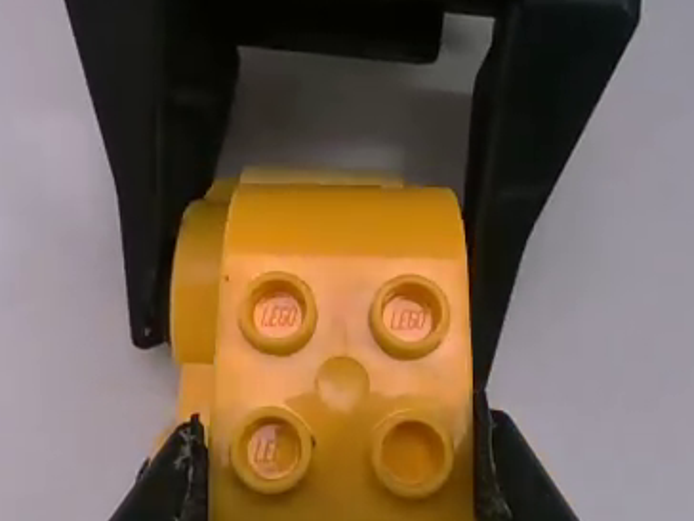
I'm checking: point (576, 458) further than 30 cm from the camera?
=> no
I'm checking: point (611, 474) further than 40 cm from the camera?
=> no
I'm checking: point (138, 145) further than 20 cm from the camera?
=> no
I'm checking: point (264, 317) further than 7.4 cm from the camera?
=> yes
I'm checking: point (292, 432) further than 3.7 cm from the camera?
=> yes
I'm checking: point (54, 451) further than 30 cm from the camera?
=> no
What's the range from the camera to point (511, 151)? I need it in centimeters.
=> 13.2 cm
